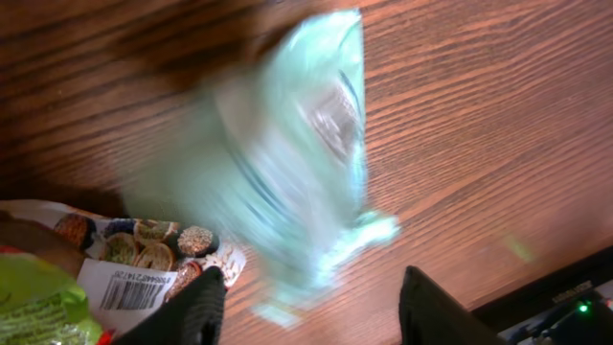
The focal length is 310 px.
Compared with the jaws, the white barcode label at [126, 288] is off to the left.
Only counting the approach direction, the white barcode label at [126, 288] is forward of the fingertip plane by 0.02 metres.
